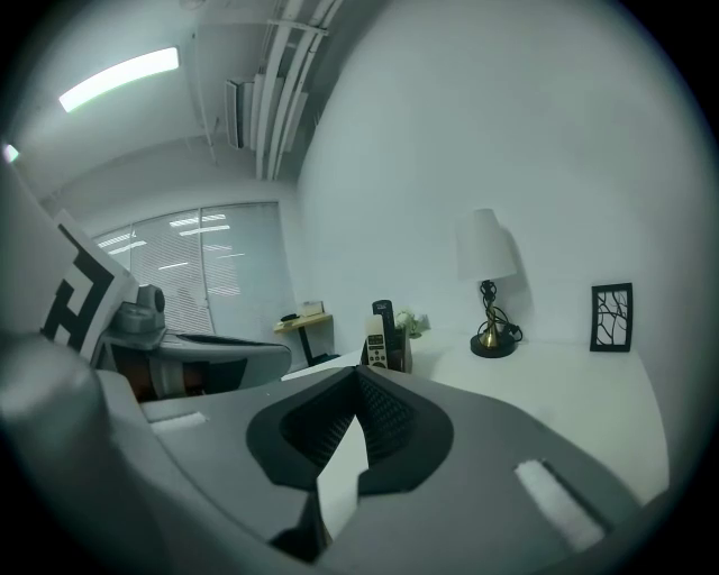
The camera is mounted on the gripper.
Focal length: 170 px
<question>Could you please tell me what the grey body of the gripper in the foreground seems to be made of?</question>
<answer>It seems to be made of plastic.</answer>
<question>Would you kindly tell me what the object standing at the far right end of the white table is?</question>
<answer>A black frame with a branch-like design</answer>
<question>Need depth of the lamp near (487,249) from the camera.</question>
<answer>It's about 0.35 metres away.</answer>
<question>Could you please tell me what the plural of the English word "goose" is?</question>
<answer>The plural of "goose" is "geese".</answer>
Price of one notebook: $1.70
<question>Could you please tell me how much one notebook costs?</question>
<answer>$1.70</answer>
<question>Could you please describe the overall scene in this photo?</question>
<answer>This is a wide, fisheye view of a plain indoor room with pale walls, seen from just behind a grey gripper. A white table against the wall holds several household items, and there are windows with blinds in the background. Pipes and a bright light fixture can be seen overhead.</answer>
